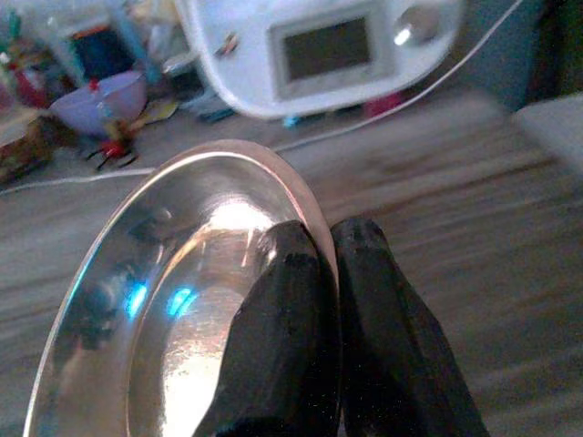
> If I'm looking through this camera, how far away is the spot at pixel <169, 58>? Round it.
roughly 53 cm
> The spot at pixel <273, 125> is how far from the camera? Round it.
roughly 38 cm
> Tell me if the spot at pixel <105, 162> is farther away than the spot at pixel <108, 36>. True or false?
false
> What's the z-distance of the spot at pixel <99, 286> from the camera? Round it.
roughly 17 cm
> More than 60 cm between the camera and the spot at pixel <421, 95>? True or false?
false
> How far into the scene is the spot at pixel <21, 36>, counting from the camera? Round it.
roughly 55 cm
